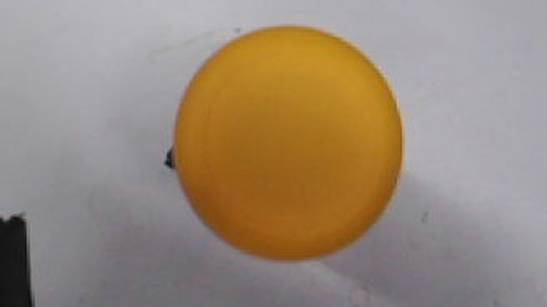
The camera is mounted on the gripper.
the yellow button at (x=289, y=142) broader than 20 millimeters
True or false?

true

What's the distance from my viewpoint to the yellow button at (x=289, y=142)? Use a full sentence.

Looking through the camera, the yellow button at (x=289, y=142) is about 135 millimeters away.

